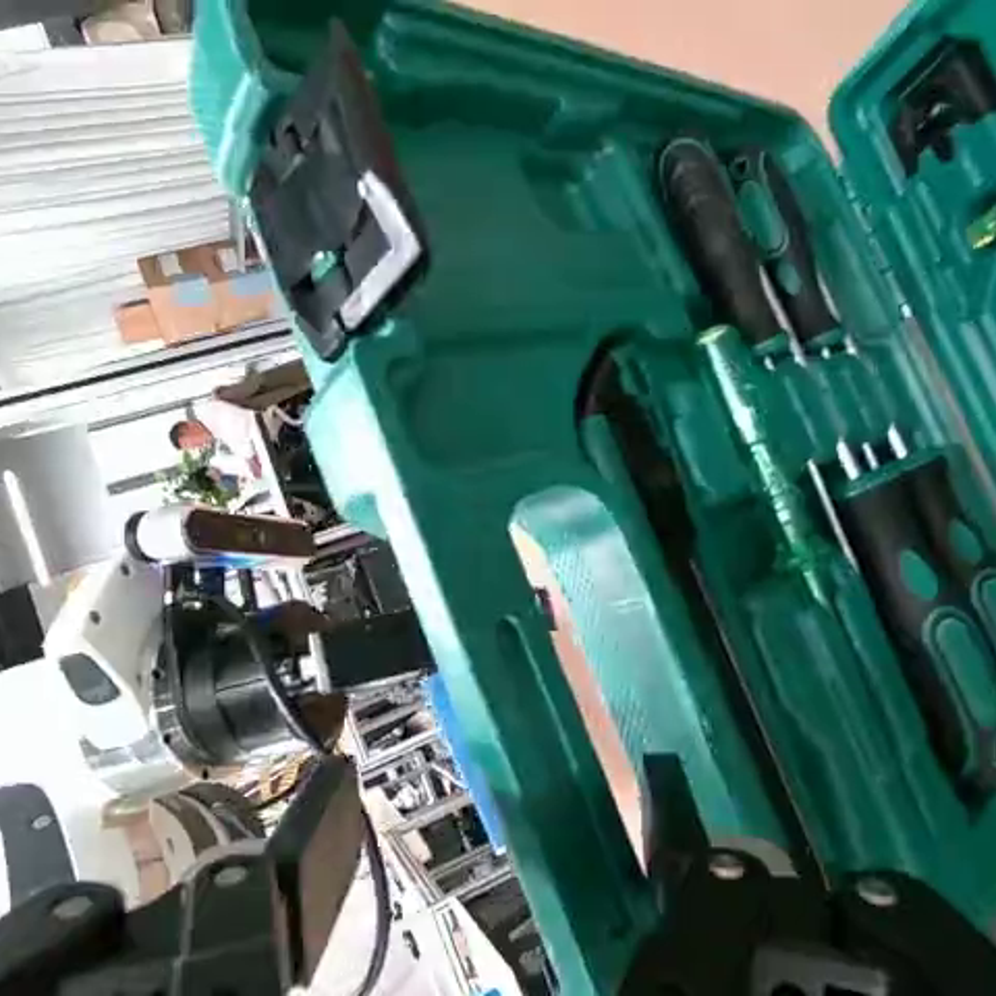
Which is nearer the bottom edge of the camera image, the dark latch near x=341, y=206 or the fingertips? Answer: the fingertips
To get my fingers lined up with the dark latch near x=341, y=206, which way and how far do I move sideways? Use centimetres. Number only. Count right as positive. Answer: -2.8
